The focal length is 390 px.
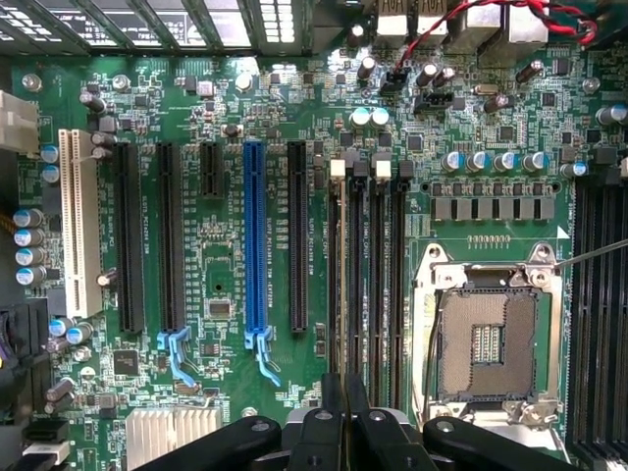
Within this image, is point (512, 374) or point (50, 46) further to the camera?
point (512, 374)

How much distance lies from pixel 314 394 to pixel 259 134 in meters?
0.134

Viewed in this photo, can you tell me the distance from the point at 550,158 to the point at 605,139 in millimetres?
30

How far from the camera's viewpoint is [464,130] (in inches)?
7.51

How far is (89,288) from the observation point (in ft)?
0.589

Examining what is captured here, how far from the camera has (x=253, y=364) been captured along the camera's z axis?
19.5 centimetres

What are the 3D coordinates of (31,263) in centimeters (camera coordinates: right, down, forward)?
(-13.4, 1.1, 18.2)

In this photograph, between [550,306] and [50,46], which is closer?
[50,46]

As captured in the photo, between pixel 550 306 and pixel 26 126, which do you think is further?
pixel 550 306

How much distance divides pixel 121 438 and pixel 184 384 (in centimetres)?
4.4

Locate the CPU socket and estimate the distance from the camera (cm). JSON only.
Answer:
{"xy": [488, 339], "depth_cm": 19.6}

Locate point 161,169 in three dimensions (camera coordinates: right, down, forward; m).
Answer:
(-0.071, -0.033, 0.181)

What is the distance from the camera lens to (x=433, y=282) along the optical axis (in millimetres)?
194

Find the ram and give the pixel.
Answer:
(344, 294)

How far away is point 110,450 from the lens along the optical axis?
19.5 centimetres

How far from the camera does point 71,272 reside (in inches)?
6.92

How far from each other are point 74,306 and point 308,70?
157mm

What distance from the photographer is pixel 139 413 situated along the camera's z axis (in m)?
0.190

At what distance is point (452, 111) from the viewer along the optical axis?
7.49 inches
